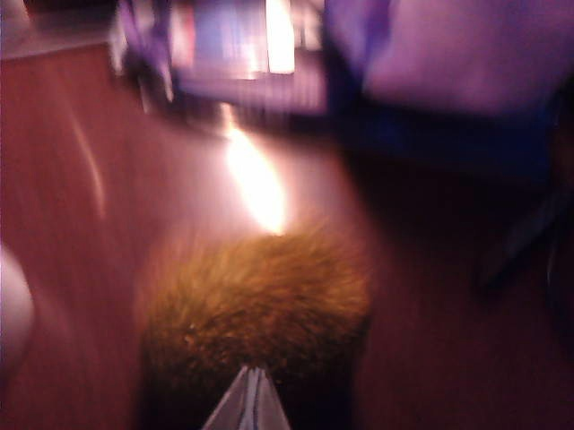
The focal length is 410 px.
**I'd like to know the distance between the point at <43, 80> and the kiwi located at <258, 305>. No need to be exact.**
170 millimeters

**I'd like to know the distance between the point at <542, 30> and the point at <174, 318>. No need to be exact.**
183 millimeters

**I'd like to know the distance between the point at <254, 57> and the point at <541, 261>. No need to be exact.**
179 millimeters

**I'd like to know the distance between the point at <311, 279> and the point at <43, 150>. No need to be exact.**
137 millimeters

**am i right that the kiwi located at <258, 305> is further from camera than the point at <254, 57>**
no

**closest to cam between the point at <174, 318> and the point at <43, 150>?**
the point at <174, 318>

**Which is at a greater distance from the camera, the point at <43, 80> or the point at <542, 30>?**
the point at <43, 80>

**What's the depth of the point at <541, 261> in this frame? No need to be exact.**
182 millimeters

